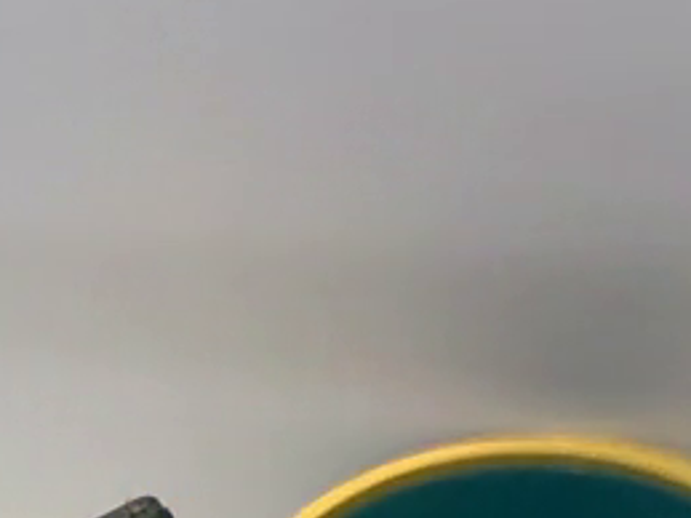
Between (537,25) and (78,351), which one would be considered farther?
(78,351)

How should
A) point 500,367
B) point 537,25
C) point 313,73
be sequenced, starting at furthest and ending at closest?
point 500,367 → point 313,73 → point 537,25

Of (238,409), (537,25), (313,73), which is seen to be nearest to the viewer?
(537,25)

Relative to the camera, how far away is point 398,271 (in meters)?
0.46

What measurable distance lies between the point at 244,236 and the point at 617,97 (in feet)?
0.57

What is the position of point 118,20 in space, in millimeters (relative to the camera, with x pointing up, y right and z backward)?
(93, -88, -450)

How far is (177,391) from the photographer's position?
530mm

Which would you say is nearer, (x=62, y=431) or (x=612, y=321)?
(x=612, y=321)

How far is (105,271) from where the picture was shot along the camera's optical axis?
1.669ft

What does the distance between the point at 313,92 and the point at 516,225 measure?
9.8 centimetres

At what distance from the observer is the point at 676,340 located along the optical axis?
0.44 m

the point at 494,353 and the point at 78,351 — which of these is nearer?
the point at 494,353

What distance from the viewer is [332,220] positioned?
1.517ft

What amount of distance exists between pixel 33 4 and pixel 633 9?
0.24m

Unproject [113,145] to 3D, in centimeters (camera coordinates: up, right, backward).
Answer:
(4.7, -9.7, -47.7)

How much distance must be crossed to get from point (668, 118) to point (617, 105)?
0.80 inches

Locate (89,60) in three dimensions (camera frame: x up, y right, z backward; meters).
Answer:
(0.079, -0.103, -0.462)

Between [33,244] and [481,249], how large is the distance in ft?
0.69

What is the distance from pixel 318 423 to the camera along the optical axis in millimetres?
514

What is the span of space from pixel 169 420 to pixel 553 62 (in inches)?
10.52

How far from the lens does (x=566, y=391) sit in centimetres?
46.6

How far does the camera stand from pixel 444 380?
483 millimetres

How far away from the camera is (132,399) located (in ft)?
1.78
